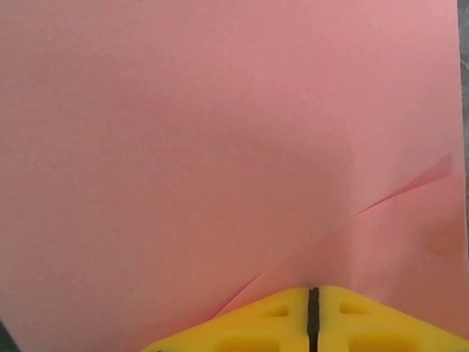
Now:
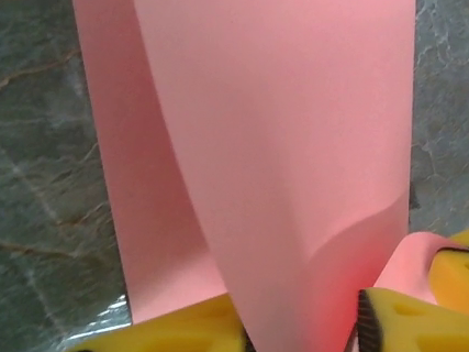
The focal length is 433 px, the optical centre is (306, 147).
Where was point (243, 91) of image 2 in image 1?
[165, 24]
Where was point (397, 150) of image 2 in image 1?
[430, 75]
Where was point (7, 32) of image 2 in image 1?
out of view
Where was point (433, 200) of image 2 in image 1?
out of view
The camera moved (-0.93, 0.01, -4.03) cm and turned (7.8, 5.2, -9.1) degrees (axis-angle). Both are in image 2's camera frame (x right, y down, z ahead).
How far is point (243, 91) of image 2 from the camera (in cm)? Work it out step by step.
In image 1: (165, 24)
Lens distortion: small
Without the rotation = (165, 24) rotated by (-7.8, -5.2, 9.1) degrees = (143, 59)
Parallax in x = 143 - 243 = -100 px
Pixels from centre = 143 - 306 = -163 px
Depth = (focal length * move right - pixels from centre * move ahead) / parallax = (433 * (-0.93) - (-163) * (-4.03)) / (-100) = (-402.69 - 656.89) / (-100) = -1059.58 / (-100) = 10.6 cm
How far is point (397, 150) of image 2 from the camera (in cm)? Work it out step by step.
In image 1: (430, 75)
Lens distortion: small
Without the rotation = (430, 75) rotated by (-7.8, -5.2, 9.1) degrees = (392, 152)
Parallax in x = 392 - 397 = -5 px, too small to triangulate
Depth ≈ 14.2 cm
